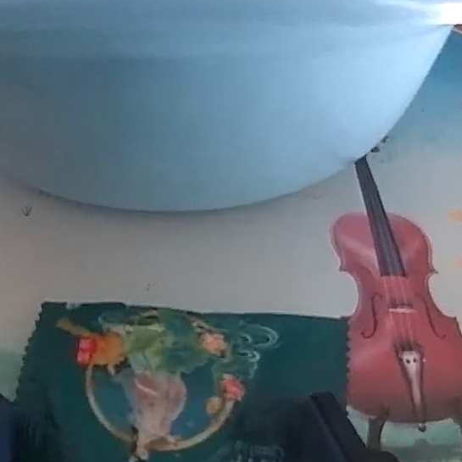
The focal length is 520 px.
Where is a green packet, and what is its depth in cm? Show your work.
Pixel: (160, 401)
Opposite edges: (17, 393), (283, 412)
Size in pixels = √((283 - 17)² + (412 - 393)²) = 267 px
True size ≈ 6.9 cm
Distance = focal length · true size / size in pixels = 520 · 6.9 / 267 = 13.4 cm
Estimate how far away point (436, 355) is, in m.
0.13
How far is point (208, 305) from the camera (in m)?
0.15
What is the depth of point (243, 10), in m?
0.07
